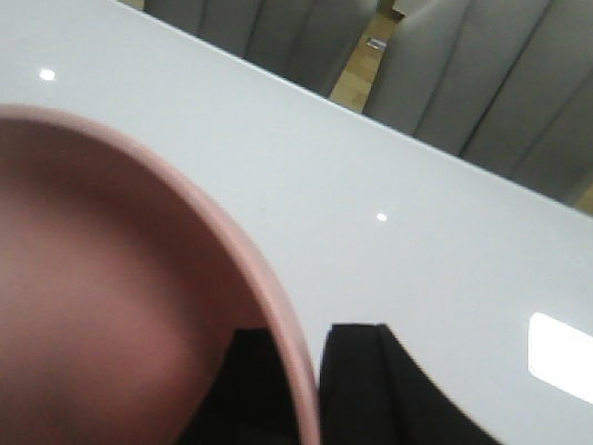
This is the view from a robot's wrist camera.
Input: distance camera the pink bowl at (78, 310)
Report lengths in inches.
Output: approximately 6.0 inches
Input: If I'm looking through this camera, how far away is the surface at (360, 319) (inches)?
Output: approximately 19.4 inches
Input: What's the camera's distance to the surface at (563, 255) (inches)?
Output: approximately 25.9 inches
Input: depth check: the surface at (443, 368) vs the surface at (174, 145), which is farther
Output: the surface at (174, 145)
